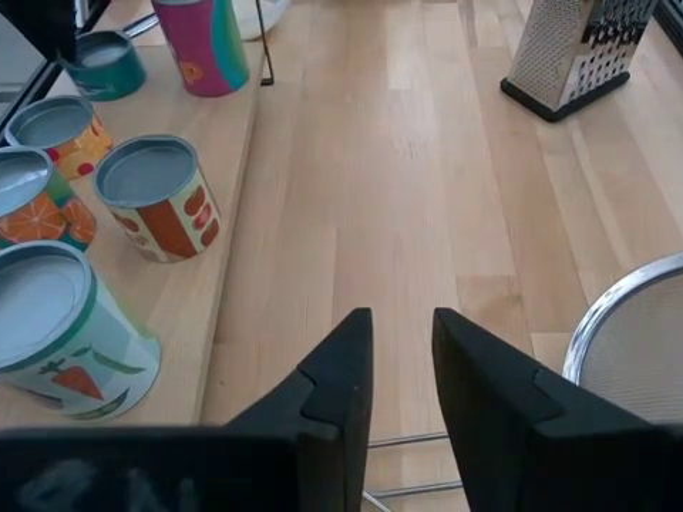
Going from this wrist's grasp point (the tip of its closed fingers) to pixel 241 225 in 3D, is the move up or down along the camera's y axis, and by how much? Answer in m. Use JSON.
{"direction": "up", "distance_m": 0.044}

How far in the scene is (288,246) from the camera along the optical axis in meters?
0.37

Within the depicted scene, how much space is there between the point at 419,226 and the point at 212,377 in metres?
0.20

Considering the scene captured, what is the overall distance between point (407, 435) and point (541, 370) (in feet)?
0.76

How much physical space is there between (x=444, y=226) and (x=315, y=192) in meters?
0.12

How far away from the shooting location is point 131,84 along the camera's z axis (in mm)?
431

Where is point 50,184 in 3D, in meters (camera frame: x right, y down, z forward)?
(-0.180, -0.044, 0.292)

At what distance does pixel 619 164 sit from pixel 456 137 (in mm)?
150

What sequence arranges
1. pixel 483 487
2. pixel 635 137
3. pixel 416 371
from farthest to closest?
pixel 635 137
pixel 416 371
pixel 483 487

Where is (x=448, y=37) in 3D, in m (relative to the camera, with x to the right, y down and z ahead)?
(0.129, -0.262, 0.543)

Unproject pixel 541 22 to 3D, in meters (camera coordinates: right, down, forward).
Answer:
(0.183, -0.214, 0.408)

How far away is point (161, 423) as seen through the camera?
0.25m

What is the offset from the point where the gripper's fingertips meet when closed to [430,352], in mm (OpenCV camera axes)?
(45, 47, 205)

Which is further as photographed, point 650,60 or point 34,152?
point 650,60

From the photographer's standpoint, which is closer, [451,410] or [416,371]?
[451,410]

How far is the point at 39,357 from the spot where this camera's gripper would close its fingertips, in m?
0.17

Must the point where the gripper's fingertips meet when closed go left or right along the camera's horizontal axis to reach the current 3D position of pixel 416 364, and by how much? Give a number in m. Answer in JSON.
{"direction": "right", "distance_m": 0.035}

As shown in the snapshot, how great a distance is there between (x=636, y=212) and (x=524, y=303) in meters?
0.14

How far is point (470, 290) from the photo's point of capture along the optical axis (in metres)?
0.34

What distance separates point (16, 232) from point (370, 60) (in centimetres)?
39.0

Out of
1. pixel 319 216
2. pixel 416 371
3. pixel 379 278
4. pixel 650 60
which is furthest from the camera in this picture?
pixel 650 60

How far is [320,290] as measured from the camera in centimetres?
34.8

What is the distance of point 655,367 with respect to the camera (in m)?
0.26

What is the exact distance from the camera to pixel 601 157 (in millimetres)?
410

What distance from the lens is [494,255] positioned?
35.6 cm

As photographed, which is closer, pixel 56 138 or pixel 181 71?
pixel 56 138

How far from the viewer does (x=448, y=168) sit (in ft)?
1.36
